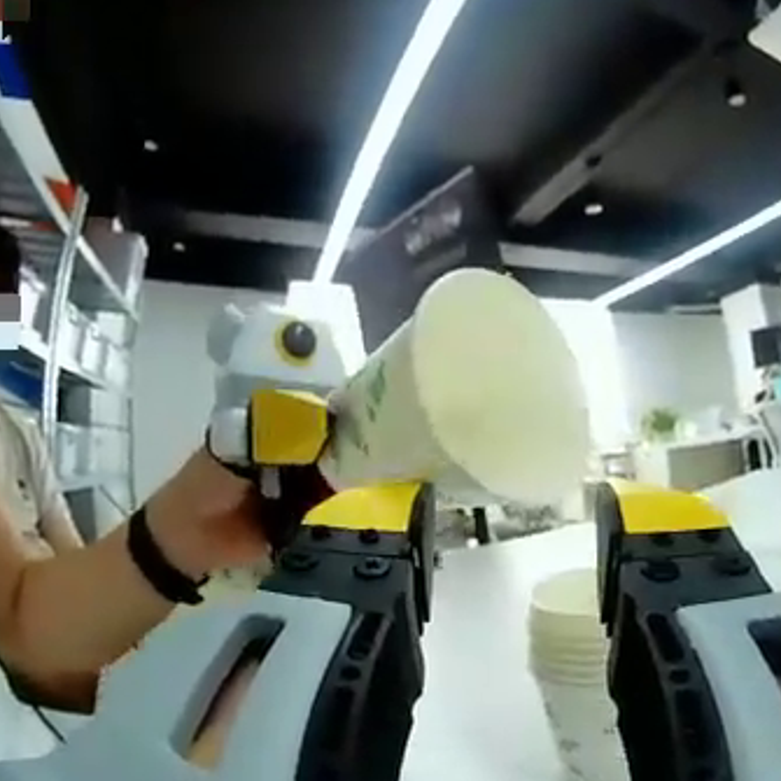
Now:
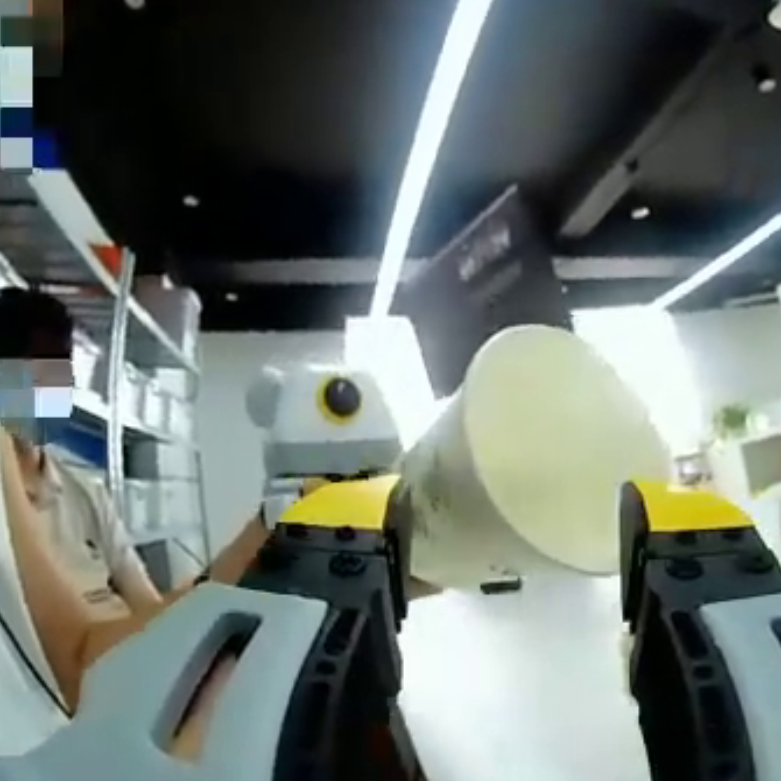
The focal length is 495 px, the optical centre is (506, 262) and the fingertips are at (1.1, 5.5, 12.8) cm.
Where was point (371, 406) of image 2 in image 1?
[325, 352]
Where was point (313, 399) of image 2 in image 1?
[271, 339]
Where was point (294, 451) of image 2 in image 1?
[249, 384]
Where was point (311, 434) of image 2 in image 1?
[267, 371]
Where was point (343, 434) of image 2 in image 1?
[297, 375]
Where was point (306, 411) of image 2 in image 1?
[263, 349]
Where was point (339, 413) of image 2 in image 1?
[294, 355]
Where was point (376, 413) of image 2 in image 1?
[329, 359]
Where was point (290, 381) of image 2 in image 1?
[250, 320]
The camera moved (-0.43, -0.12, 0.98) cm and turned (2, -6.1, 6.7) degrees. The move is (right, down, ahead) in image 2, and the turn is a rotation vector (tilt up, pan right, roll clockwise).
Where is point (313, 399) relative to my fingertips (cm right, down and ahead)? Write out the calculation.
In image 1: (271, 339)
Lens distortion: too large to triangulate
Depth ≈ 24.2 cm
Right of the camera ≈ -10.3 cm
Down from the camera ≈ 7.3 cm
Offset = (right, down, depth) - fingertips = (-10.3, 7.3, 24.2) - (1.1, 5.5, 12.8) = (-11.4, 1.8, 11.4) cm
Between the fingers? no
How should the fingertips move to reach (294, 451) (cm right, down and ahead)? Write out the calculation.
In image 1: (249, 384)
Lens distortion: too large to triangulate
Depth ≈ 22.5 cm
Right of the camera ≈ -10.9 cm
Down from the camera ≈ 9.7 cm
Offset = (right, down, depth) - fingertips = (-10.9, 9.7, 22.5) - (1.1, 5.5, 12.8) = (-12.0, 4.2, 9.7) cm
Between the fingers? no
